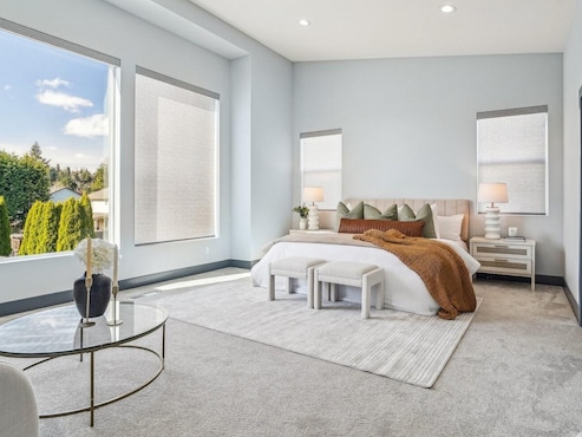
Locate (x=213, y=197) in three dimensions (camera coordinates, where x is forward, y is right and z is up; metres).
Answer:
(6.20, -1.16, 0.31)

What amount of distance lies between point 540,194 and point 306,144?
11.9 feet

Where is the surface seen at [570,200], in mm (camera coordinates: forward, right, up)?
(4265, 2978, 195)

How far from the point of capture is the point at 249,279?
548cm

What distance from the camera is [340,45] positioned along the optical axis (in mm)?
5892

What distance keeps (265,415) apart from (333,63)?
19.2 ft

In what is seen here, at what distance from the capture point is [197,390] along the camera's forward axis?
2.35 m

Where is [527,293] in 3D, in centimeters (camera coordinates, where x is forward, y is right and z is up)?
(468, 273, -87)

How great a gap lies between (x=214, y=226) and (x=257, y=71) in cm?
246

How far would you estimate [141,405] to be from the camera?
2188 millimetres

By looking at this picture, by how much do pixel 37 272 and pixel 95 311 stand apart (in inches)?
85.3

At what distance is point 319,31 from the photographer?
544cm

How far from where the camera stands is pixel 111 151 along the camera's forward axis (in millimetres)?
4796

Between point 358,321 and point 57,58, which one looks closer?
point 358,321

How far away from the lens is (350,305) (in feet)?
13.6

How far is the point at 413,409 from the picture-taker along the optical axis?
2103mm

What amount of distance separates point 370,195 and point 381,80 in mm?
1792

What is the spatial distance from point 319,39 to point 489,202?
3222 millimetres

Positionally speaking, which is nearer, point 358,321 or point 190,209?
point 358,321

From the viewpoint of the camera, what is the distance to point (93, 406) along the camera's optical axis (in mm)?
2066

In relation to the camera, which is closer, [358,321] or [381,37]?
[358,321]

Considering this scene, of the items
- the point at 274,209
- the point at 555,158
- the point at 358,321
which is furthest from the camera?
the point at 274,209

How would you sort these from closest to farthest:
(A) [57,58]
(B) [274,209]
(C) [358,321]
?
(C) [358,321] → (A) [57,58] → (B) [274,209]
